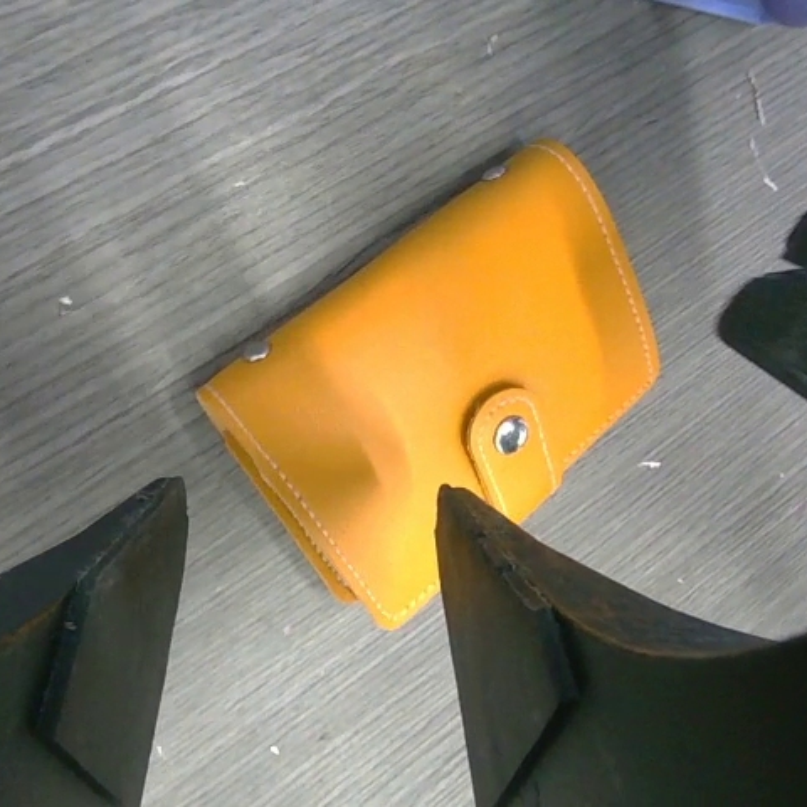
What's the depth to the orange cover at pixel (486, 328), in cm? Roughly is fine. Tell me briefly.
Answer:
The orange cover at pixel (486, 328) has a depth from the camera of 17 centimeters.
